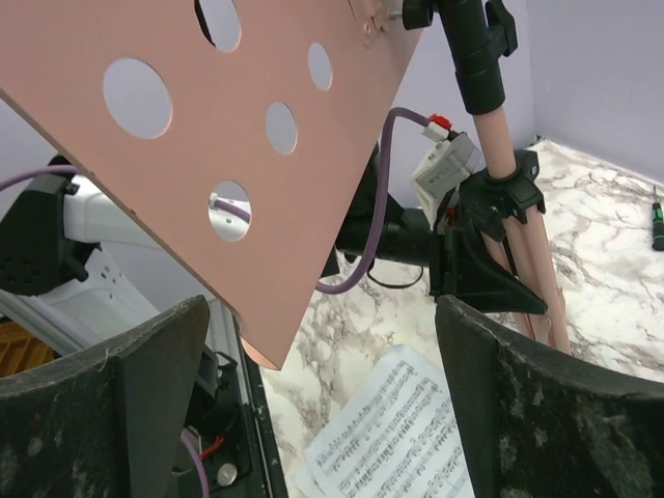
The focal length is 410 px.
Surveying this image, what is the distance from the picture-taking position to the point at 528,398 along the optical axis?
0.076 m

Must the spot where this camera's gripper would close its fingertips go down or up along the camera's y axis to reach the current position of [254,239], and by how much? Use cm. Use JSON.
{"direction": "up", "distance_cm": 2.4}

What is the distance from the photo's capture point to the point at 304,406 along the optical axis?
59.1 centimetres

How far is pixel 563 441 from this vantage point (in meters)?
0.064

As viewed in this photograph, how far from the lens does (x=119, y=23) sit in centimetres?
9.6

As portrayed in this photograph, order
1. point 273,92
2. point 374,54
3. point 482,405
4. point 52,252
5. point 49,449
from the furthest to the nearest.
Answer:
point 52,252 > point 374,54 > point 273,92 > point 482,405 > point 49,449

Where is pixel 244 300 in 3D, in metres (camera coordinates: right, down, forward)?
(-0.030, 0.016, 0.132)

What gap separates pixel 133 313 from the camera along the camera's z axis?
1.470 ft

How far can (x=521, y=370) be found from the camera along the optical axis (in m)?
0.080

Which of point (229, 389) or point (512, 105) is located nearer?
point (229, 389)

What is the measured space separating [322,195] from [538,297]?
26.9 centimetres

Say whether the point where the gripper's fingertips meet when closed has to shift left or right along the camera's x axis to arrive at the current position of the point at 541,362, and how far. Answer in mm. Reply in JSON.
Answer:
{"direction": "right", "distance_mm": 48}

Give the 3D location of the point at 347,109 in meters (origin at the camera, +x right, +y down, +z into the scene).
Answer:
(0.006, -0.067, 0.192)

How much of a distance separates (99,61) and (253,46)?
0.197 feet

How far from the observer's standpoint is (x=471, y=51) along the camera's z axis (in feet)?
0.749

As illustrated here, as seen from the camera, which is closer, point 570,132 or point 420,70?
point 420,70

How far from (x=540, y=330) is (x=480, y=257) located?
0.380 feet

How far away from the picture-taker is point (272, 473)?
1.756ft

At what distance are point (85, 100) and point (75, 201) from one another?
0.298 meters

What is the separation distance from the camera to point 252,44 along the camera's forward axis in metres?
0.138

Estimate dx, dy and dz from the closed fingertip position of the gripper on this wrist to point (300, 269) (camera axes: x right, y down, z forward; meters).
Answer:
(-0.008, -0.013, 0.010)

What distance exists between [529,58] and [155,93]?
0.692m

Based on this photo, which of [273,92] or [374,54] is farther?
[374,54]

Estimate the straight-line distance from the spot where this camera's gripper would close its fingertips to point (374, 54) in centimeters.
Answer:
14.5

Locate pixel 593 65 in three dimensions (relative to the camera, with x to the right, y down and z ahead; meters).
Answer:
(0.429, -0.309, 0.666)

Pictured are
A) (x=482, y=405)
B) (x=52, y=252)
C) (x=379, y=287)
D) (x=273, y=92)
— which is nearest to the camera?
(x=482, y=405)

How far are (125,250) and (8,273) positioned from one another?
392mm
